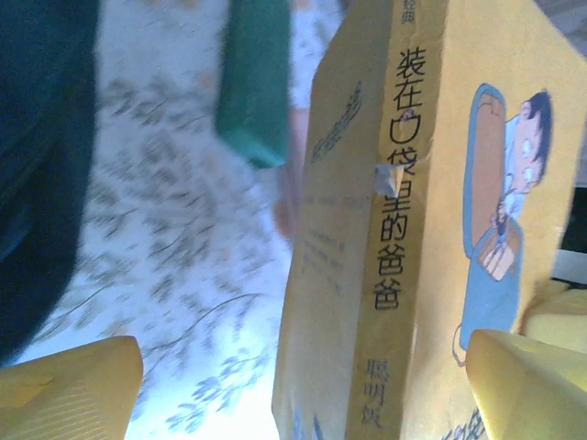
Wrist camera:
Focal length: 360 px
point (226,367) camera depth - 0.25 meters.
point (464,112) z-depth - 0.10 meters.
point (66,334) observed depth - 0.16 meters.
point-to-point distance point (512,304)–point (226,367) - 0.18 meters.
